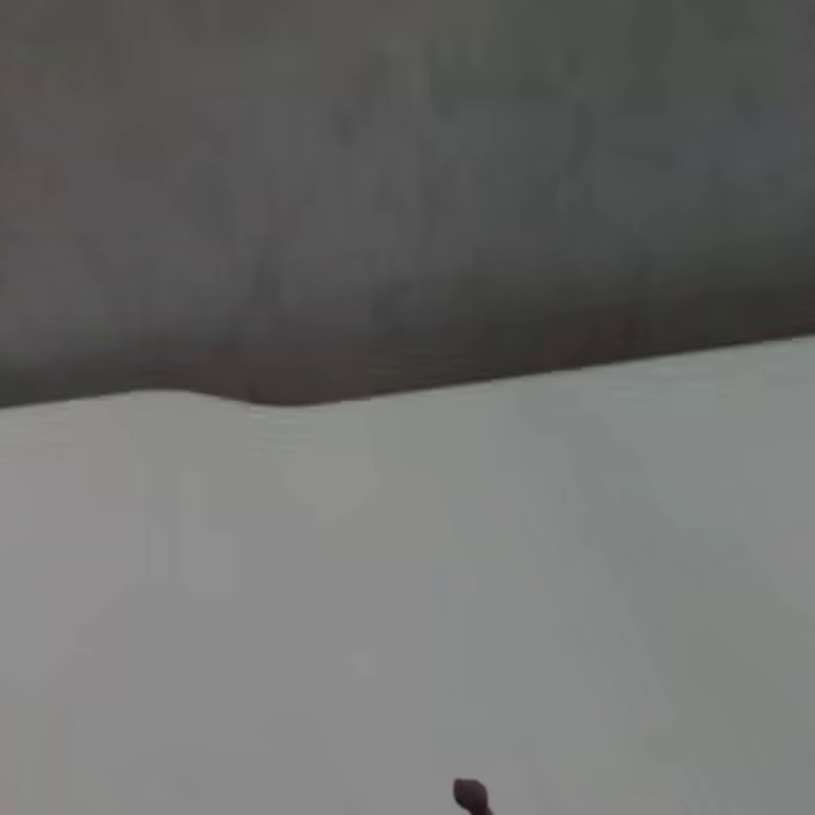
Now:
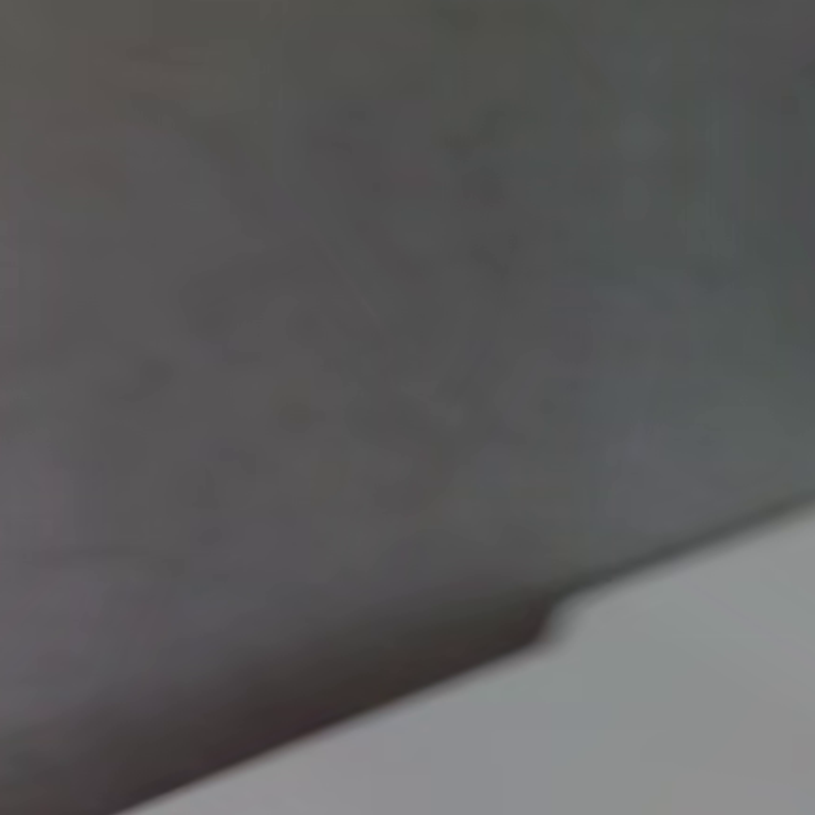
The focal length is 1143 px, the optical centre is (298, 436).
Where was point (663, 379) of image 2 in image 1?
out of view
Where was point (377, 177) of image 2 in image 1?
out of view
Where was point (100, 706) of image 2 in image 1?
[517, 284]
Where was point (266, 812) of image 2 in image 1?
[693, 415]
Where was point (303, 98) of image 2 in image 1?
out of view
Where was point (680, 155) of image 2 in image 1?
out of view
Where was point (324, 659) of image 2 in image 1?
[762, 292]
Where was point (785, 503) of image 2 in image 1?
out of view
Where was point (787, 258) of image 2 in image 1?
out of view
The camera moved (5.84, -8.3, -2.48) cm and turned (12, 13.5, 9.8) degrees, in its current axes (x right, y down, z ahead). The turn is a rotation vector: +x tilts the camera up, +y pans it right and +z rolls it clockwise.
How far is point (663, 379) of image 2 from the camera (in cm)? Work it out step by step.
In image 1: out of view, so can't triangulate
Depth ≈ 60.1 cm
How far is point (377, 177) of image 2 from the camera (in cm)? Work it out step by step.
In image 1: out of view, so can't triangulate
Depth ≈ 47.5 cm
